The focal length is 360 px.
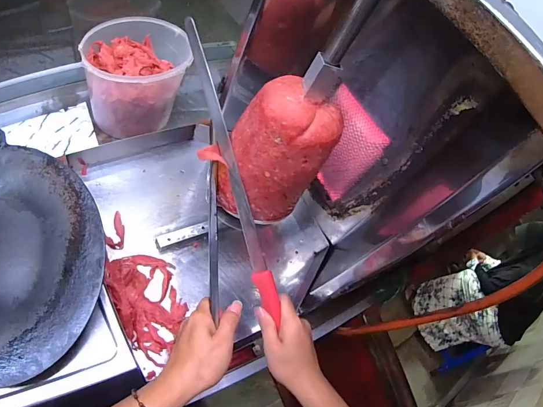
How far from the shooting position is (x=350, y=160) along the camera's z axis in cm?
51.7

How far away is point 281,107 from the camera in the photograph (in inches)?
14.25

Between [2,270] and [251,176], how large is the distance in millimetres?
342

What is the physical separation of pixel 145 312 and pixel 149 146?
0.323m

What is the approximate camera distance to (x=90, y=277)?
1.251 feet

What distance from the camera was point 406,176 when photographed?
45.8 centimetres

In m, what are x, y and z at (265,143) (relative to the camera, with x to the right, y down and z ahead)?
(-0.006, -0.065, 0.386)

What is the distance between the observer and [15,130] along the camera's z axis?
591 mm

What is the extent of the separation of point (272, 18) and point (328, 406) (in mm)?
612

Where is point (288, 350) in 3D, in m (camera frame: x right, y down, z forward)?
(0.025, 0.186, 0.423)

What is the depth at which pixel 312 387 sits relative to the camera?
1.329ft

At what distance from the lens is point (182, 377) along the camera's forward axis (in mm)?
339

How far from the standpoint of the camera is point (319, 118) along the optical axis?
1.227 ft

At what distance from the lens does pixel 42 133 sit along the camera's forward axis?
0.615 meters

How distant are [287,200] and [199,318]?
0.185 meters

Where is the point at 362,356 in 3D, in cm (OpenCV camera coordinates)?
(21.0, 33.6, 72.4)

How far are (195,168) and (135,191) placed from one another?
0.127 m

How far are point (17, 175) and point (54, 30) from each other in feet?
1.995
